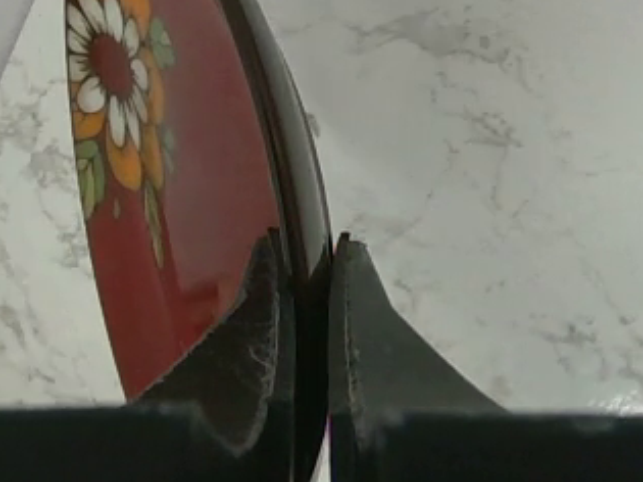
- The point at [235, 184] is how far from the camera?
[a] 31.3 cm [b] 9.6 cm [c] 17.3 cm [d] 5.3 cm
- c
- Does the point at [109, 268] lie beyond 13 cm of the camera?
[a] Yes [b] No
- a
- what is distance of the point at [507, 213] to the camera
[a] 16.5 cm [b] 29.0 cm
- b
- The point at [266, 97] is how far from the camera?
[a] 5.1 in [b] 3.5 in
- a
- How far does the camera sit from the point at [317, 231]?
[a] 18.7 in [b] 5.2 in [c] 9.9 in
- b
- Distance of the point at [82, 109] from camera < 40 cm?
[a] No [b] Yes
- b
